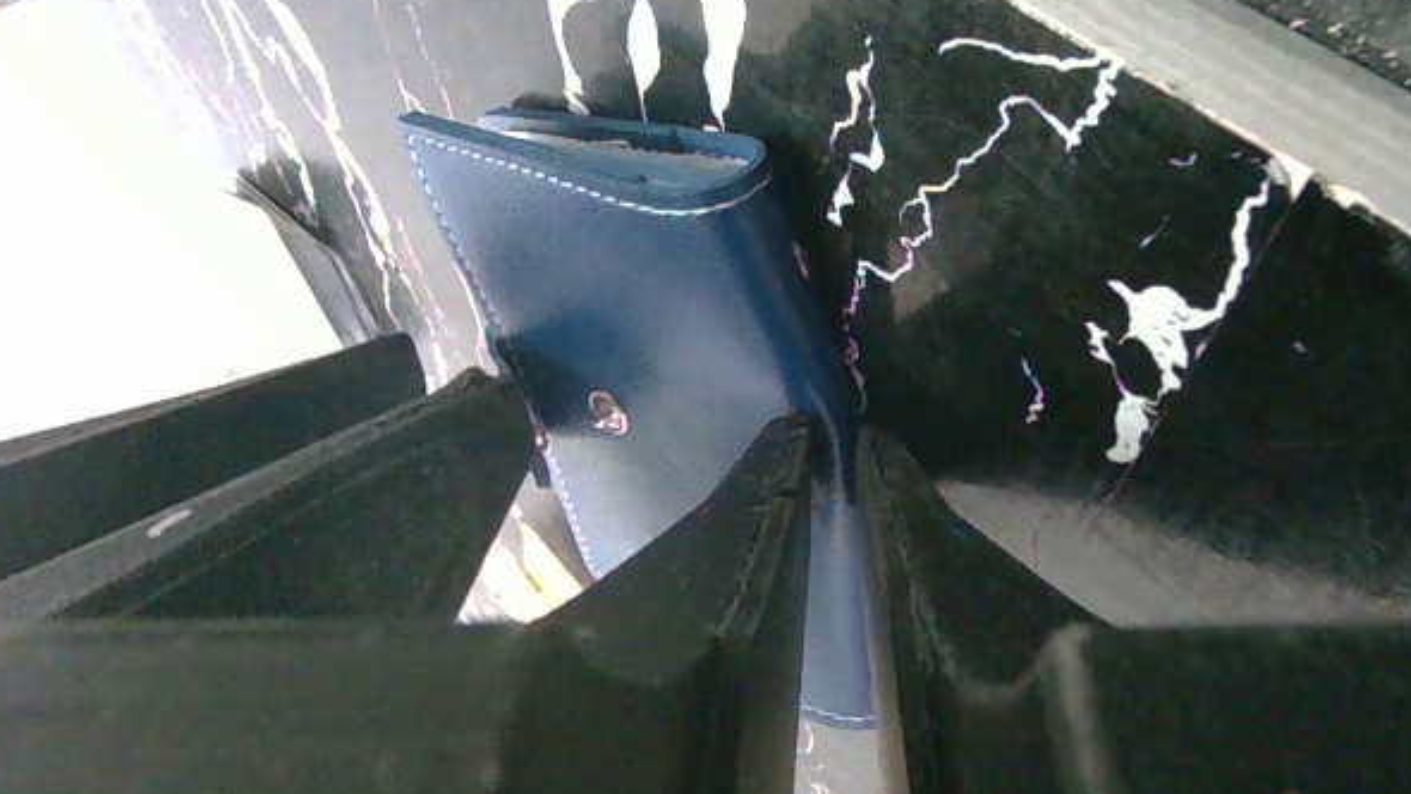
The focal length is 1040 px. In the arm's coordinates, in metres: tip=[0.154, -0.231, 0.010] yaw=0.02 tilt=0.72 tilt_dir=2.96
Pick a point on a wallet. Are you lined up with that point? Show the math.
Wallet: pixel (611, 218)
Spot straight below the gripper: (852, 424)
Gap right in the picture: about -0.029 m
Gap up in the picture: about 0.033 m
Picture right, in the arm's axes = (cos(yaw), sin(yaw)) = (cos(0.02), sin(0.02)) = (1.000, 0.020)
Picture up, in the arm's axes = (-sin(yaw), cos(yaw)) = (-0.020, 1.000)
Move = gap right * picture right + gap up * picture up = -0.029 * (1.000, 0.020) + 0.033 * (-0.020, 1.000) = (-0.030, 0.032) m
Goal = tip + move = (0.154, -0.231) + (-0.030, 0.032) = (0.124, -0.199) m
Length of the move = sqrt((-0.030)^2 + 0.032^2) = 0.044 m
Lined up (within 0.02 m)? 0.044 >= 0.02, so no
